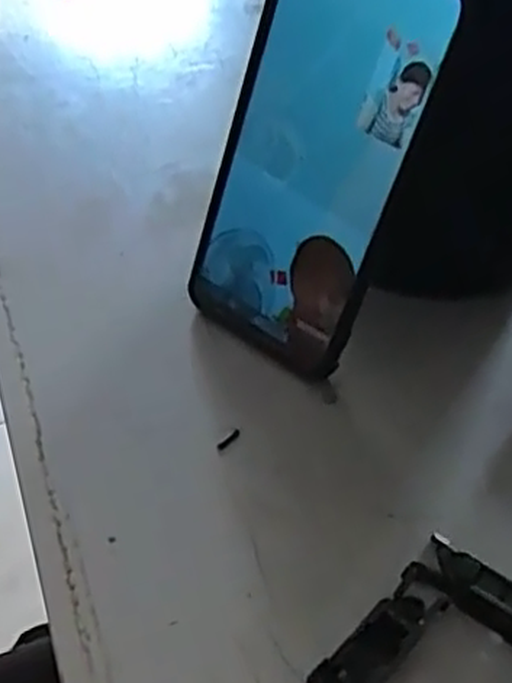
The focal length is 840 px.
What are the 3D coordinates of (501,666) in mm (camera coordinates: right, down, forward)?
(88, 117, 295)

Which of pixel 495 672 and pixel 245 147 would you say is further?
pixel 245 147

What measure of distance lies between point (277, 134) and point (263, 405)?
4.45 inches

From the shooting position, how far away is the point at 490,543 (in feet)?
1.083

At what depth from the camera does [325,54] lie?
1.029 ft

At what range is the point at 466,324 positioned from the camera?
39.6 cm

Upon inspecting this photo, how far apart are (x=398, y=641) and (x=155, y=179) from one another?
277mm

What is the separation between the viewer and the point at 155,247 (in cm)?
42.0

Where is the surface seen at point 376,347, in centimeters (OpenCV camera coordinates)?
(5.3, 0.3, 37.3)

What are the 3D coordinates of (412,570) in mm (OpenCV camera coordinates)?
(59, 86, 309)

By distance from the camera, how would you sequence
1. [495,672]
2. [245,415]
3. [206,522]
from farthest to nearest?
[245,415], [206,522], [495,672]

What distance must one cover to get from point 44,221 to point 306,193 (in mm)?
153

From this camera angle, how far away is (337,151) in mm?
329

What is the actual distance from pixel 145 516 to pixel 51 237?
0.162 metres

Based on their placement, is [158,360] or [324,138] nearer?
[324,138]

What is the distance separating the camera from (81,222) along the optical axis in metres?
0.425

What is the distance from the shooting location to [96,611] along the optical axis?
11.89 inches

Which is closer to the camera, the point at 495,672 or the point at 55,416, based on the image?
the point at 495,672

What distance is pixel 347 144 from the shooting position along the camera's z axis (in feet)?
1.070

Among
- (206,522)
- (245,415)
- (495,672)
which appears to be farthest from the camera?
(245,415)

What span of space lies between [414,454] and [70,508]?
5.59 inches

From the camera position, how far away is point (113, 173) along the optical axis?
18.22 inches

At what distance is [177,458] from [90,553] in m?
0.051
